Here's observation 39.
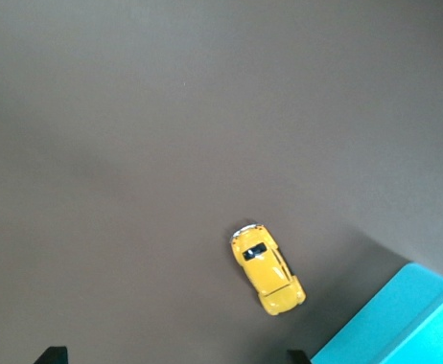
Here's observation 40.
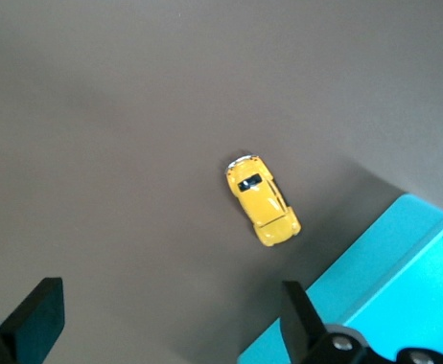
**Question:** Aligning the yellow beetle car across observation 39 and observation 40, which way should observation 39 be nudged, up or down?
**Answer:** up

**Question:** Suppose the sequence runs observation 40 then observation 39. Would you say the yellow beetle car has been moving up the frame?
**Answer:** no

